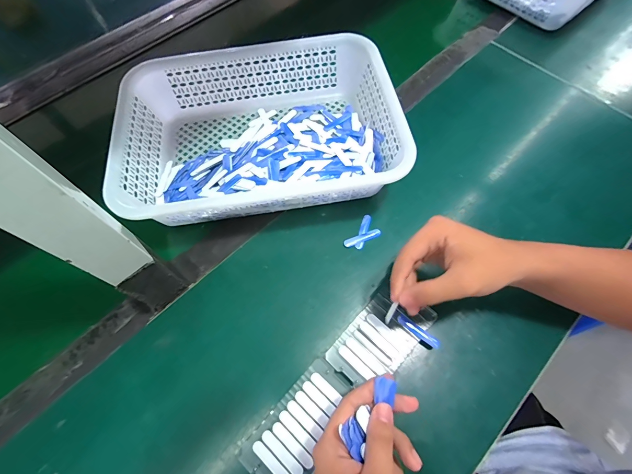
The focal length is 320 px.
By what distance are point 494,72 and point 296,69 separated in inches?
13.68

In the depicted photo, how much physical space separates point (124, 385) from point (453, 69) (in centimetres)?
66.5

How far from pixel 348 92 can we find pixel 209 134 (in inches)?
9.15

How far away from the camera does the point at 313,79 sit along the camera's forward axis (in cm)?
50.4

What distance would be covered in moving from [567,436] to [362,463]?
35.5cm

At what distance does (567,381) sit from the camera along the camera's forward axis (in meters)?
1.063

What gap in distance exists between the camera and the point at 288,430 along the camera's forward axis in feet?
1.040

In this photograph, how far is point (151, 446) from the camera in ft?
1.051

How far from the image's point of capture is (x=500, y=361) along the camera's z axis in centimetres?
35.4

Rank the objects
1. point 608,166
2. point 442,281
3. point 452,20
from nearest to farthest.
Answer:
point 442,281 < point 608,166 < point 452,20

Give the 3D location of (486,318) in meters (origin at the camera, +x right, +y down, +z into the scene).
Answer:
(0.201, 0.095, 0.373)

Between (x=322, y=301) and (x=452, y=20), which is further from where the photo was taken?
(x=452, y=20)

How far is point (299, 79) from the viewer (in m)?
0.502

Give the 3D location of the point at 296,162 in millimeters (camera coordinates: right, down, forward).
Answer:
(-27, -100, 429)

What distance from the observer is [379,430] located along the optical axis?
0.265m

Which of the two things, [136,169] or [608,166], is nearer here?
[136,169]

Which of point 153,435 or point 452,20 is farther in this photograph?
point 452,20

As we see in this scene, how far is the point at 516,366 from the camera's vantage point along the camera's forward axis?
13.91 inches

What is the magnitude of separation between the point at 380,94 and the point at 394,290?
0.902ft

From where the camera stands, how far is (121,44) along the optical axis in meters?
0.602

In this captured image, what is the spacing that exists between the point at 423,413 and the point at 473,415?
54mm

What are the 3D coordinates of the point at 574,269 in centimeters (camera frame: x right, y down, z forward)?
(23.2, 2.9, 28.6)

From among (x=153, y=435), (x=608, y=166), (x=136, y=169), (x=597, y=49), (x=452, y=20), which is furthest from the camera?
(x=452, y=20)
